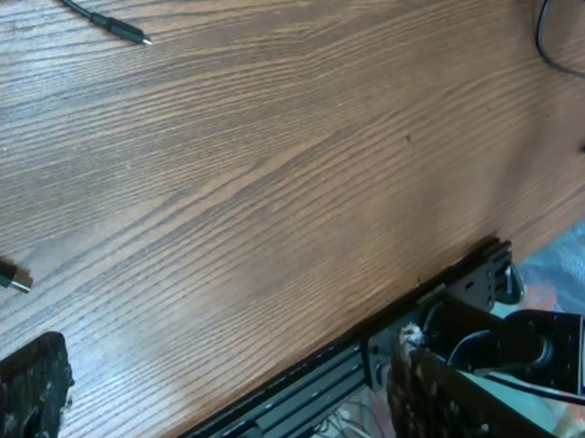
sideways move needed to align with the small plug seen at <0, 272>?
left 147 mm

how far ahead of the gripper tips is the small plug seen at <0, 272> along its axis
165 mm

